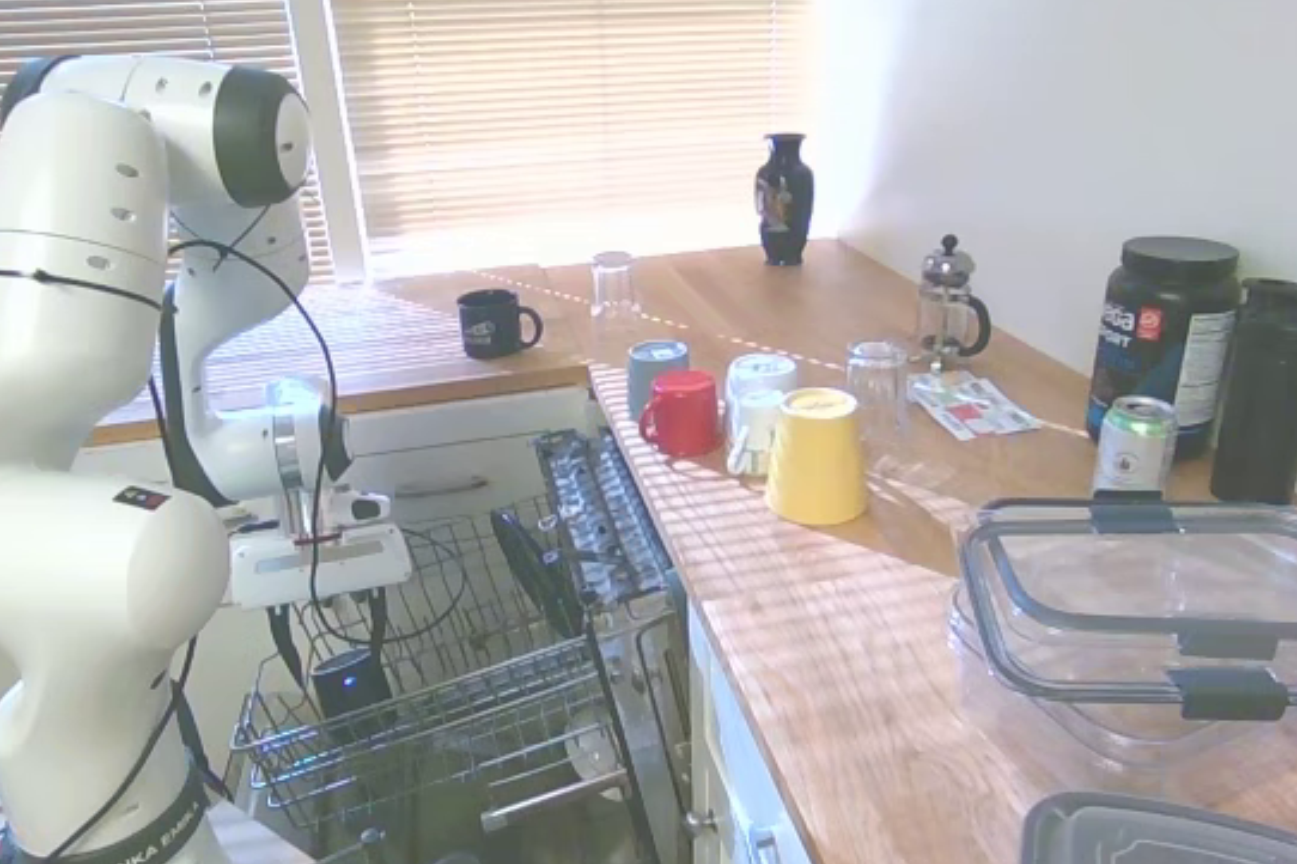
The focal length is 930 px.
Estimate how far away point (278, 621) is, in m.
1.071
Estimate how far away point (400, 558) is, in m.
1.095
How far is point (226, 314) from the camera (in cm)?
84.0
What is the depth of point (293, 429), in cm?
96.4
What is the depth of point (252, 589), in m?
1.058
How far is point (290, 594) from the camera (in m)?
1.068
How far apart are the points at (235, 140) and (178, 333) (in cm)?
27.1
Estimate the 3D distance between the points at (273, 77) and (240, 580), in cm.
60.6
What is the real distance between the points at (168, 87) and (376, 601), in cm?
63.8
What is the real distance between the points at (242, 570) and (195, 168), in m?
0.545
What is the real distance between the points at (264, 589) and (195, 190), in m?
0.538
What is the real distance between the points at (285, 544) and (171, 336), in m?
0.309
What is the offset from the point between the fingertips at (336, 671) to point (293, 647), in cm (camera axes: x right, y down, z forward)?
-4.3, -3.4, -2.1
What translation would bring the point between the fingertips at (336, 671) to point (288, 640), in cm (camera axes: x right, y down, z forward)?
-4.8, -4.2, -2.3
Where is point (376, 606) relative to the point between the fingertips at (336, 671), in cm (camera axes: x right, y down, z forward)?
4.7, -7.6, 0.2
